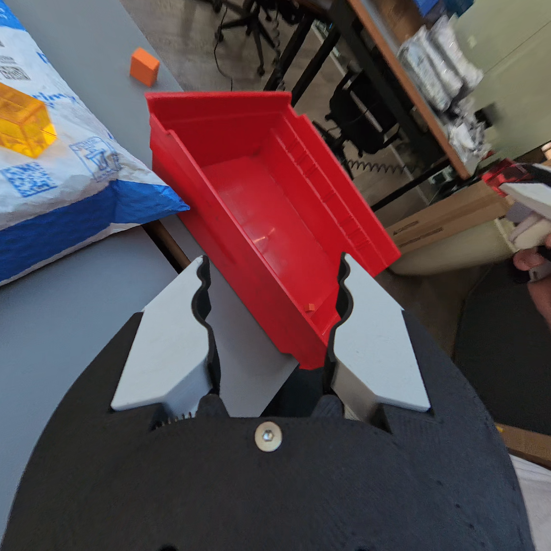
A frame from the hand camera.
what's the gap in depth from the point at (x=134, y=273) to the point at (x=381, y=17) Taking the point at (x=134, y=273) as the reference, the point at (x=381, y=17) is farther away by 92cm.
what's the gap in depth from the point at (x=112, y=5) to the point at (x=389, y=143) Taking the point at (x=112, y=5) as the reference, the point at (x=389, y=143) is farther away by 156cm.
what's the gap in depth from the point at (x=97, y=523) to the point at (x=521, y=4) Taking the point at (x=97, y=523) as the reference, the point at (x=521, y=4) is farther away by 206cm.
